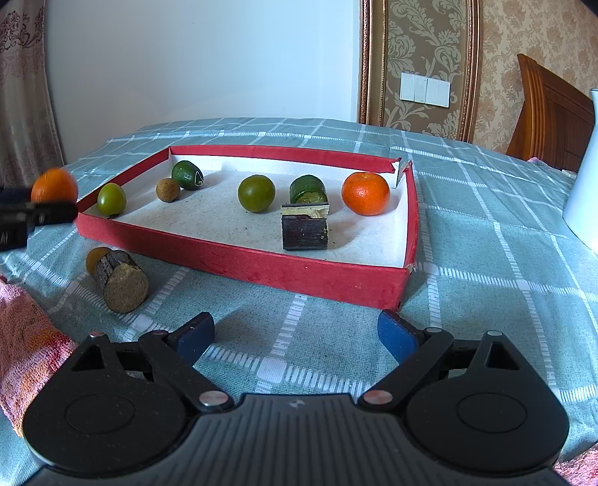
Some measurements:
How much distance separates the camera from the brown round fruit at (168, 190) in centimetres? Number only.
26.7
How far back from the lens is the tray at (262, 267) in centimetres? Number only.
16.9
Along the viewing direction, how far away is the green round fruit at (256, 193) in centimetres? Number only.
24.4
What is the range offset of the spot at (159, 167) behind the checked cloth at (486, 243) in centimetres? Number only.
11.8
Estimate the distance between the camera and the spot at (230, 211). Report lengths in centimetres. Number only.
26.1
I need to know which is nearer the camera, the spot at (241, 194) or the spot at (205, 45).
spot at (241, 194)
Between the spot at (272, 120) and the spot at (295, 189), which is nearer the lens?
spot at (295, 189)
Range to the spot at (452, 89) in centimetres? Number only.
68.7
